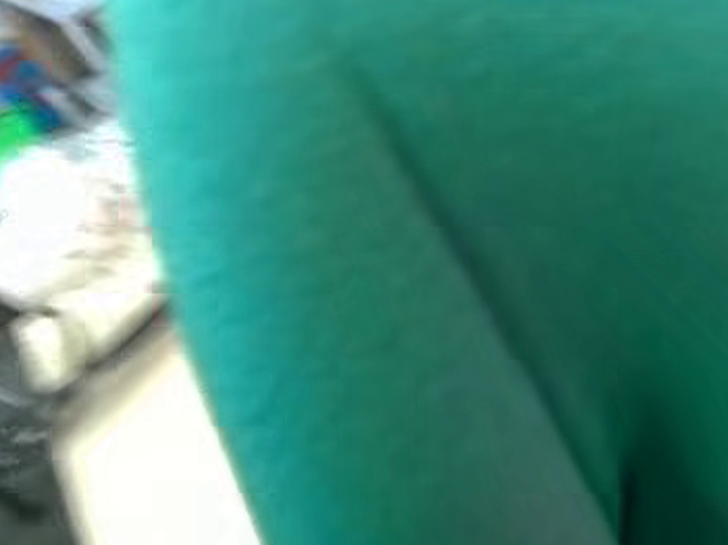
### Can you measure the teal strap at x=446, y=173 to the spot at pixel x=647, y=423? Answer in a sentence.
The actual distance between the teal strap at x=446, y=173 and the spot at pixel x=647, y=423 is close to 24mm.

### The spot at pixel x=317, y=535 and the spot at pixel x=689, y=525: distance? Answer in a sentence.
In the real scene, the spot at pixel x=317, y=535 and the spot at pixel x=689, y=525 are separated by 28mm, point to point.

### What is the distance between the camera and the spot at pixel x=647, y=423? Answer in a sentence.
Relative to the camera, the spot at pixel x=647, y=423 sits at a depth of 60mm.

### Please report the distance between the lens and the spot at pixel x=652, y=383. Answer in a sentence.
The z-distance from the camera to the spot at pixel x=652, y=383 is 59mm.

